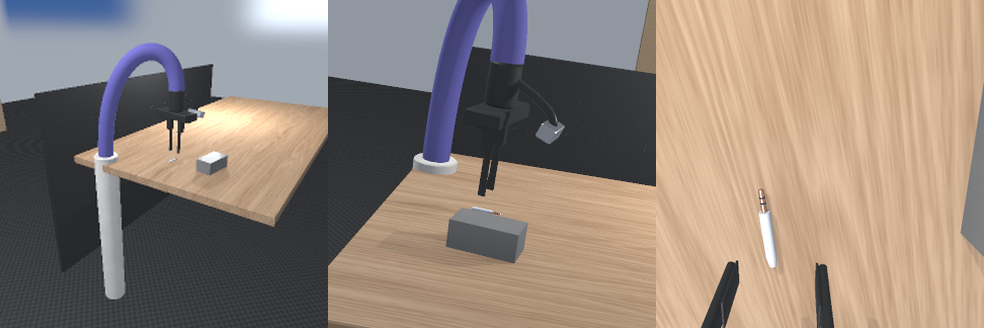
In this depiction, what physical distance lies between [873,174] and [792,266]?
78mm

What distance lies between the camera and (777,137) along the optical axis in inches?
6.30

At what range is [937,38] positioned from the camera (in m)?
0.15

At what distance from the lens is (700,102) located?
0.15 meters

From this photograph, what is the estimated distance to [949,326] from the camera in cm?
20.6

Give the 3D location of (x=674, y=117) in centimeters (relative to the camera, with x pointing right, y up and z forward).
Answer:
(-7.6, 2.4, 15.4)

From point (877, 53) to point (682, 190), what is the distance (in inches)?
5.04

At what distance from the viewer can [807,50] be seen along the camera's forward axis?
0.15 metres

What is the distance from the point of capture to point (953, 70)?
15.5 centimetres

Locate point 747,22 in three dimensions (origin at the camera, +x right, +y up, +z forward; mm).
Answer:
(-34, 66, 143)

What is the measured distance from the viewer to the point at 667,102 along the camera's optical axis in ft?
0.50

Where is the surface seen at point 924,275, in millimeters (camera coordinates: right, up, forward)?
(68, -73, 192)

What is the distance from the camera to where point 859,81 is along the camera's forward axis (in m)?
0.15

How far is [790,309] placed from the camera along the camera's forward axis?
195 mm
